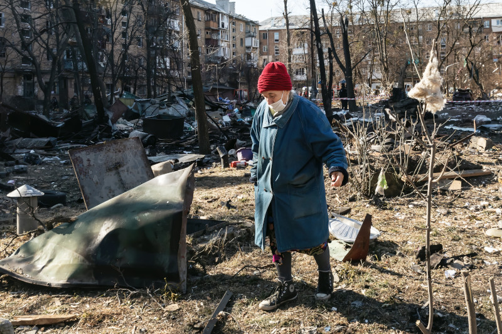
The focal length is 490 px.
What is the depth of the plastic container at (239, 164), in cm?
1005.1
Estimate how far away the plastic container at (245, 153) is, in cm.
1060.2
